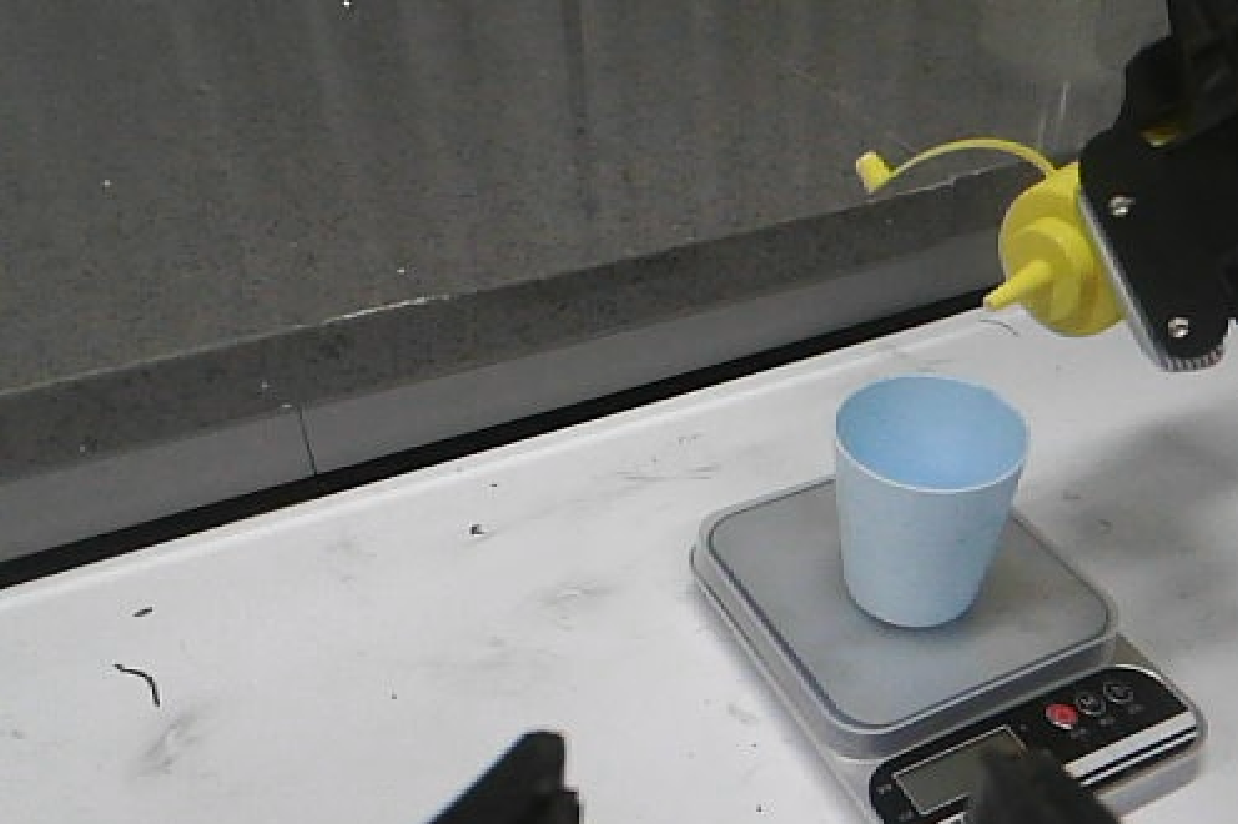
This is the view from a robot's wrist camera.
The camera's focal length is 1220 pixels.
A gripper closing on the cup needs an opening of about 66 millimetres.
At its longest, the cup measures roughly 101 millimetres.
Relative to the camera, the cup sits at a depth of 507 millimetres.
